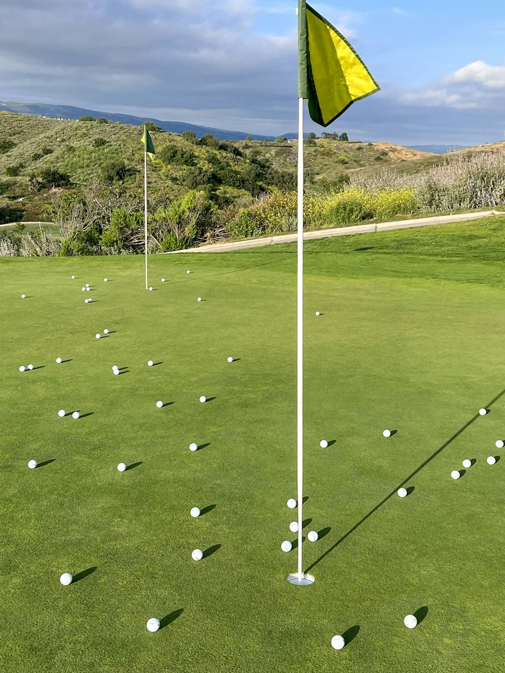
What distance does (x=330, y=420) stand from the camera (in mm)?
6171

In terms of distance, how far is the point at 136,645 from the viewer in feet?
10.2

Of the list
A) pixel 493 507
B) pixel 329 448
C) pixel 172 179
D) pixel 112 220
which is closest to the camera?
pixel 493 507

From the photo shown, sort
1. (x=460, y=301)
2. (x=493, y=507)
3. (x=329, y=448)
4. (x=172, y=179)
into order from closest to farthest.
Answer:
1. (x=493, y=507)
2. (x=329, y=448)
3. (x=460, y=301)
4. (x=172, y=179)

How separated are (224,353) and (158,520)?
4.41m

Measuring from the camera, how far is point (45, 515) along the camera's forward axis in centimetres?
443

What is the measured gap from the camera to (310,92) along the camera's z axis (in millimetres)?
3719

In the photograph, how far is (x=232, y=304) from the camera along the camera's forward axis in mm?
12150

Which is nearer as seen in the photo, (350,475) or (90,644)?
(90,644)

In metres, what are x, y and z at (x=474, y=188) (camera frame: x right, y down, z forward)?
(9.32, -6.23, 26.49)

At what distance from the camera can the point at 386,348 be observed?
894 centimetres

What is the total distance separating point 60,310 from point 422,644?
9.71 meters

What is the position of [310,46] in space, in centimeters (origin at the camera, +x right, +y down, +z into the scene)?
(34, -168, 369)

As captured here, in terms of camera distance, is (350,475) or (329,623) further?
(350,475)

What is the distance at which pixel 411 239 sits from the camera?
20.6m

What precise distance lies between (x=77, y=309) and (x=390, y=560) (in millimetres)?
9002

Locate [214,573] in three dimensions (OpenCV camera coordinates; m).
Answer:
(-0.22, 1.37, 3.69)

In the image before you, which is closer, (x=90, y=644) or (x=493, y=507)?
(x=90, y=644)

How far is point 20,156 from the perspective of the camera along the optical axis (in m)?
67.6

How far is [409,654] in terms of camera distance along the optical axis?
3009 millimetres

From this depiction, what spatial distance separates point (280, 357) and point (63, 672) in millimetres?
5807

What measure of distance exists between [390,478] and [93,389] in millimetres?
3715

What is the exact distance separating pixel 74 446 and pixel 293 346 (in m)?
4.17
